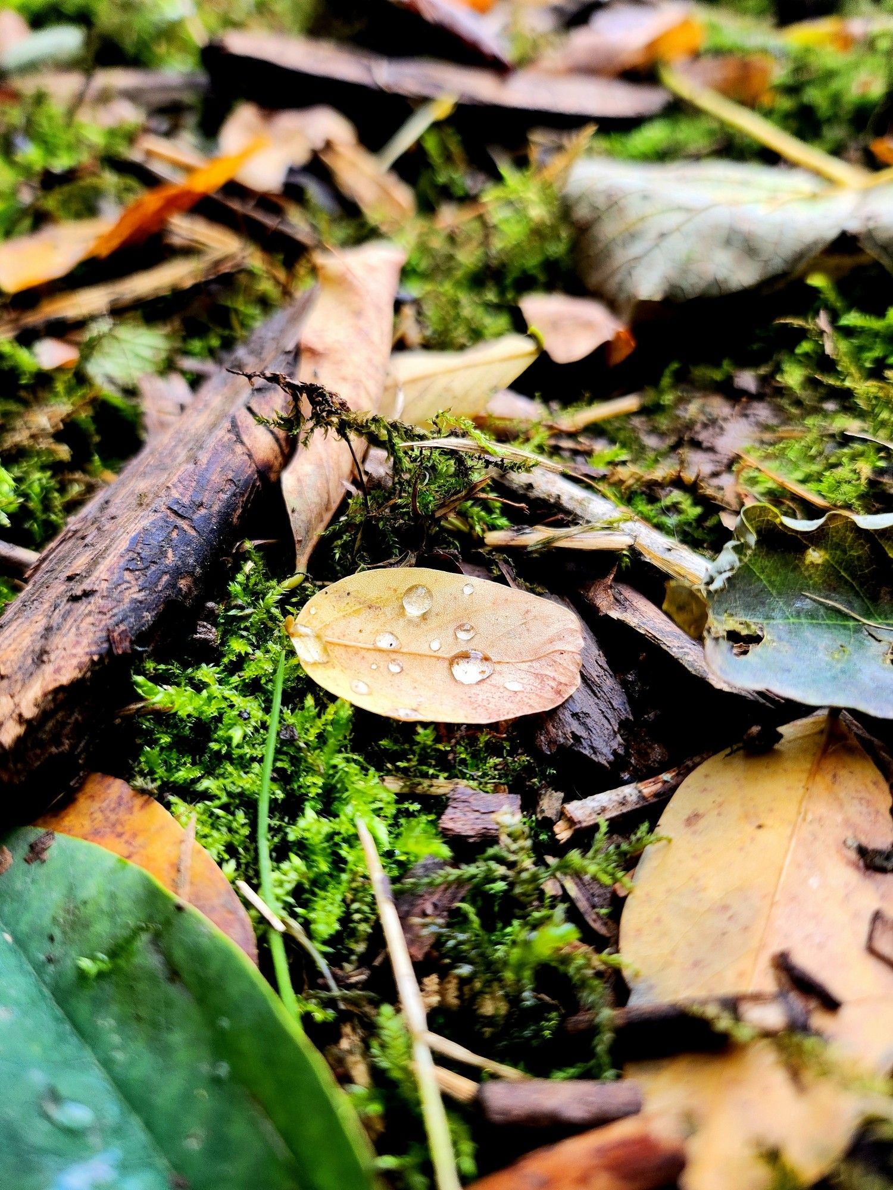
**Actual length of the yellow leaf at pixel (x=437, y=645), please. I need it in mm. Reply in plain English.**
Judging from the image, the yellow leaf at pixel (x=437, y=645) is about 35 mm long.

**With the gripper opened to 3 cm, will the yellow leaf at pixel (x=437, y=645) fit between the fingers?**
yes

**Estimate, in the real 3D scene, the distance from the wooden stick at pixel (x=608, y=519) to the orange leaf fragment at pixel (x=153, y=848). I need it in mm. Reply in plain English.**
The real-world distance between the wooden stick at pixel (x=608, y=519) and the orange leaf fragment at pixel (x=153, y=848) is approximately 69 mm.

